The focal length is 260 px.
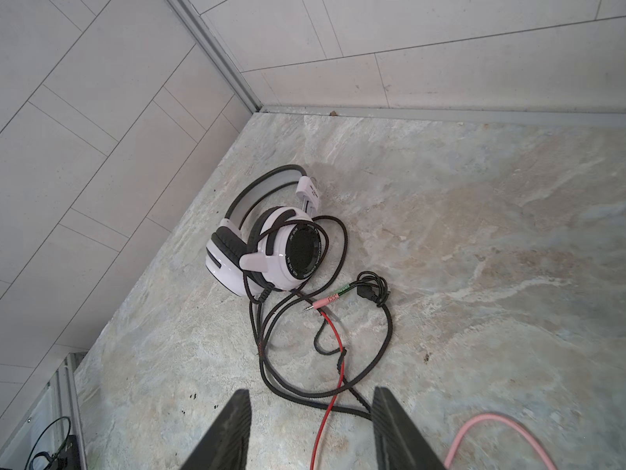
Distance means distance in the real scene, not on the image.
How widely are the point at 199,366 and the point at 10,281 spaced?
0.451 meters

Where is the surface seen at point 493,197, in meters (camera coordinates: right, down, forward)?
(0.195, -0.036, 0.292)

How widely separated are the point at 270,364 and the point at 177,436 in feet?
0.560

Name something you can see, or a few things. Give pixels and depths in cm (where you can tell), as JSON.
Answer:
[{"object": "white-and-black headphones", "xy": [270, 252], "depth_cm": 29.8}, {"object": "red cable", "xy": [342, 376]}]

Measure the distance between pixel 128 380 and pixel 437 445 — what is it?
50.8 centimetres

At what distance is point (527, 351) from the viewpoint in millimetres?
217

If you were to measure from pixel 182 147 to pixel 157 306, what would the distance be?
36.0cm

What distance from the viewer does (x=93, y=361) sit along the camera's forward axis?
1.779 ft

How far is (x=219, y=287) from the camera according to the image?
0.450 metres

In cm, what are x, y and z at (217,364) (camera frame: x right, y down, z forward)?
(-14.0, 17.7, 37.4)

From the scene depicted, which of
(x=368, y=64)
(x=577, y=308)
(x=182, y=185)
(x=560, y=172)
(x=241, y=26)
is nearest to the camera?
(x=577, y=308)

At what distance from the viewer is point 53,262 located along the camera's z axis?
0.543 meters

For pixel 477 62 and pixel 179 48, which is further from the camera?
pixel 179 48

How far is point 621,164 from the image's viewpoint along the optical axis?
250mm

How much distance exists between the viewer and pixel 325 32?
0.432m

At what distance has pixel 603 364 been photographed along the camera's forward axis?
193 mm

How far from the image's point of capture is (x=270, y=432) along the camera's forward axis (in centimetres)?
28.9

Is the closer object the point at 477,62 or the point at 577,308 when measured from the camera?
the point at 577,308
